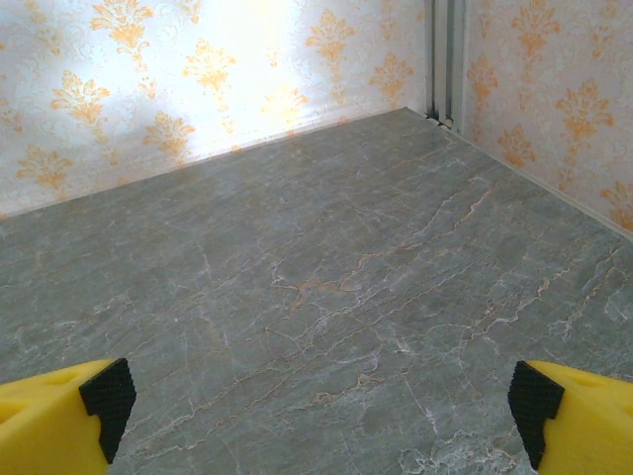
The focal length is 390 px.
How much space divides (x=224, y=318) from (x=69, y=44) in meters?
0.34

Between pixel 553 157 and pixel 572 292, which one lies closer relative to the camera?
pixel 572 292

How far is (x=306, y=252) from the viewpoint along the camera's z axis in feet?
0.96

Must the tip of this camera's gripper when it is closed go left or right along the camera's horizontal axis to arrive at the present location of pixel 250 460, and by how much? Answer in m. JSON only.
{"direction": "left", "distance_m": 0.033}

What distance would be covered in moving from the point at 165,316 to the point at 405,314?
16.0 cm

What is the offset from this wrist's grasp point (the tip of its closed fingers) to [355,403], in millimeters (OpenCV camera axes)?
(17, 49, 98)

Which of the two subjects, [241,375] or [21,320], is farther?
[21,320]

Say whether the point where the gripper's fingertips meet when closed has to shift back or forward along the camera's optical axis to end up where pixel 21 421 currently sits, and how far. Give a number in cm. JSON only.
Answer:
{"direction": "back", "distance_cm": 2.8}

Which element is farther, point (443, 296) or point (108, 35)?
point (108, 35)

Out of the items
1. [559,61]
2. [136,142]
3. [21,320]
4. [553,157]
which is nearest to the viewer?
[21,320]

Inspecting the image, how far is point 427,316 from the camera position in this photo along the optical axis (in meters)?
0.23

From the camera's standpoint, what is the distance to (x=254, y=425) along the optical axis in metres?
0.19

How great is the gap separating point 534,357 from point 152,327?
0.23 meters

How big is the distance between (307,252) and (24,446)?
0.23m

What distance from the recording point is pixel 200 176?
17.04 inches

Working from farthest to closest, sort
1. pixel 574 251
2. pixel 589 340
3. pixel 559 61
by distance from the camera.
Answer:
pixel 559 61
pixel 574 251
pixel 589 340

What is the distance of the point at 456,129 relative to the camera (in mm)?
519

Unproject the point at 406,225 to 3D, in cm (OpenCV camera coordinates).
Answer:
(6.7, -0.7, 30.1)

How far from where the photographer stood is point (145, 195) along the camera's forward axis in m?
0.42

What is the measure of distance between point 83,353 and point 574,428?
0.27m

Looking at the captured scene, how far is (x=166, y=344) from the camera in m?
0.24

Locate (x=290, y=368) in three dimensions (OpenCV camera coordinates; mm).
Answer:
(-17, 74, 214)

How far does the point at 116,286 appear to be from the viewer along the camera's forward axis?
298mm

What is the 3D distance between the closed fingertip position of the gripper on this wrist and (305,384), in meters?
0.12

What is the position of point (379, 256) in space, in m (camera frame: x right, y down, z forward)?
(0.042, 0.016, 0.276)

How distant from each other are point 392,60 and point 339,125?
0.10 m

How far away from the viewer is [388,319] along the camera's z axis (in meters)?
0.23
